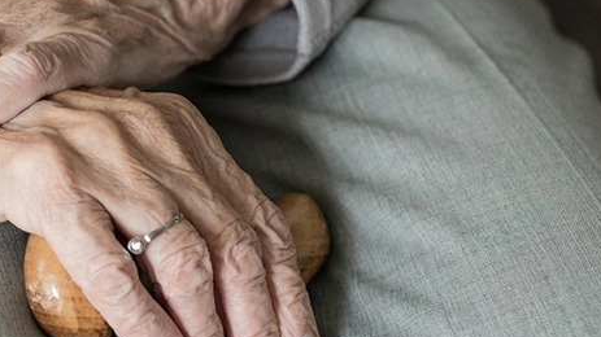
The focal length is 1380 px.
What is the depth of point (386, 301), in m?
0.53
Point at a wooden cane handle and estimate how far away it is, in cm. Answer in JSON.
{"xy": [85, 316], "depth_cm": 47.6}
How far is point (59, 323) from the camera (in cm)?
47.9
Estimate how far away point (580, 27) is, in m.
0.76
